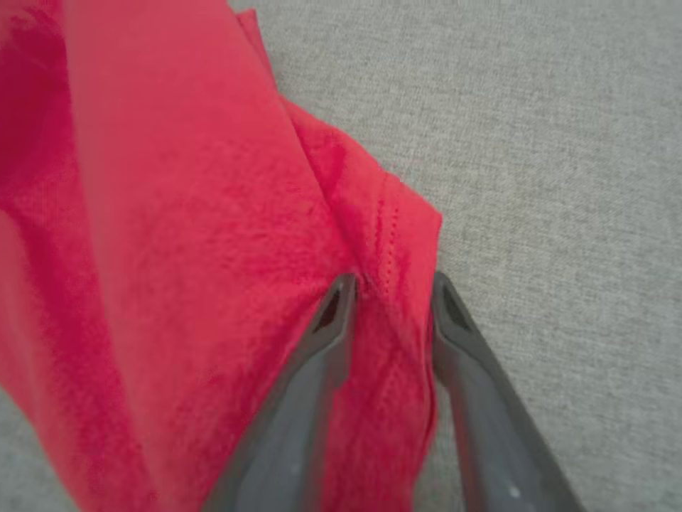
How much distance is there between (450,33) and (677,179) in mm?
106

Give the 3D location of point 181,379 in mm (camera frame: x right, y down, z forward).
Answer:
(-39, 30, 89)

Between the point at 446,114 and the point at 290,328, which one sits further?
the point at 446,114

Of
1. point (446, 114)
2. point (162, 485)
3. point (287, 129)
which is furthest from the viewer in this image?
point (446, 114)

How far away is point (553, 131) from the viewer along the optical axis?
11.9 cm

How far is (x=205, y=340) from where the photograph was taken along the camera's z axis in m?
0.091

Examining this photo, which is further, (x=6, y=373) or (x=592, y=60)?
(x=592, y=60)

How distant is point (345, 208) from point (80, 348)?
83 millimetres

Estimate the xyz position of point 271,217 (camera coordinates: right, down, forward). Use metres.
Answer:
(-0.019, -0.011, 0.100)

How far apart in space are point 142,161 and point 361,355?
7.9cm

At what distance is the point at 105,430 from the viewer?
9.3cm

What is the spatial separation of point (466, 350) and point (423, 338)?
17 millimetres

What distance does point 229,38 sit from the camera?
11.4 centimetres

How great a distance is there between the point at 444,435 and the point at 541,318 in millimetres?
42

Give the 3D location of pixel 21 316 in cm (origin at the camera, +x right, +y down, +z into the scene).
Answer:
(-8.9, 1.7, 10.3)

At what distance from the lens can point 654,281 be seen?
0.094 meters

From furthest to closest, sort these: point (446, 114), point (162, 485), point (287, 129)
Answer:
point (446, 114), point (287, 129), point (162, 485)

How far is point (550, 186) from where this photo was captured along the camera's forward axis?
0.110m

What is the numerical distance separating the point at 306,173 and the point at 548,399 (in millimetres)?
91

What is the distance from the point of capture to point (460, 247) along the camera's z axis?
10.5 cm

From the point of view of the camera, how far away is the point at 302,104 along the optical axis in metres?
0.135

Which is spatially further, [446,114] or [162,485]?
[446,114]

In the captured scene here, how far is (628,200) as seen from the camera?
0.105 metres
